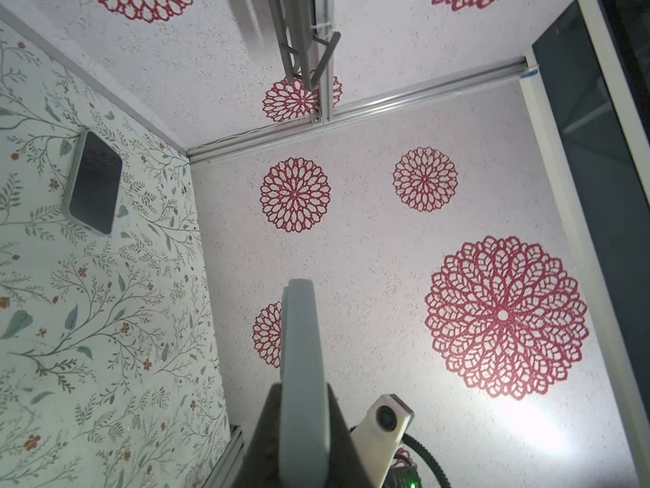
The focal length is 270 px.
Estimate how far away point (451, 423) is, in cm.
69.7
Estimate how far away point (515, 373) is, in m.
0.688
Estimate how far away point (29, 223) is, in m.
0.323
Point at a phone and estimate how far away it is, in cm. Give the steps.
Location: (97, 166)
Endpoints: (69, 177), (118, 187)
Size in pixels = √((118 − 69)² + (187 − 177)²) = 50 px
Physical size ≈ 7.5 cm
Depth = focal length × physical size / size in pixels = 270 × 7.5 / 50 = 40.5 cm
